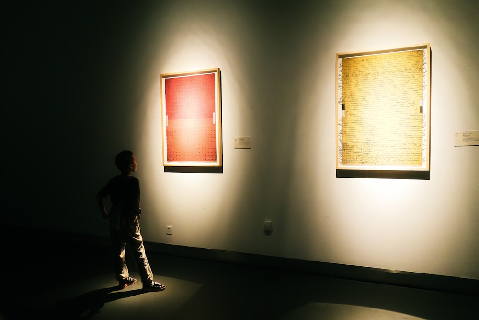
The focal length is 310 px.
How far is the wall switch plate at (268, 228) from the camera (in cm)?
299.8
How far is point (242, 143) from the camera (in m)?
3.064
